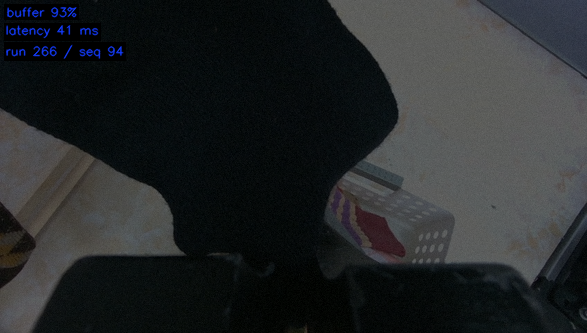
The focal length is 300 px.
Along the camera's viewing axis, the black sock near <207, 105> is 7.6 cm out.
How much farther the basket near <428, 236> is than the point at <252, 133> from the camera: 24.5 cm.
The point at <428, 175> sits 38.9 cm from the camera.
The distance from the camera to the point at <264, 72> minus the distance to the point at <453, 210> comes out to -29.6 cm.
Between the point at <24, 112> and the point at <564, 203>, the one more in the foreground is the point at <24, 112>.
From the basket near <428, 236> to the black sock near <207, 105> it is 31.0 cm.
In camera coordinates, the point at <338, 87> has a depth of 8.4 cm.
